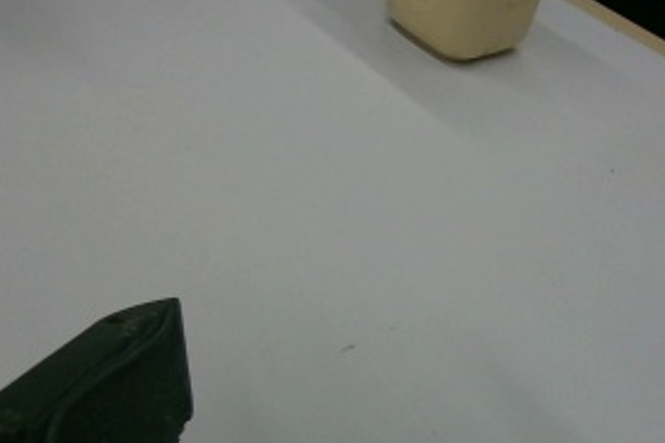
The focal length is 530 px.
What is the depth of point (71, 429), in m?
0.06
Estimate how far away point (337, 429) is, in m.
0.17
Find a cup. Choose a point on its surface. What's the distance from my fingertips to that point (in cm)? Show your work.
Where the fingertips would meet: pixel (439, 315), depth ≈ 11.2 cm
Cup: pixel (465, 22), depth ≈ 31.5 cm
Forward = object depth − fingertip depth = 31.5 − 11.2 = 20.3 cm
Right of the fingertips ≈ 3.2 cm
Down from the fingertips ≈ -16.4 cm
Distance = √(forward² + right² + down²) = √(20.3² + 3.2² + (-16.4)²) = 26.3 cm
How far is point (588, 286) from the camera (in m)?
0.23
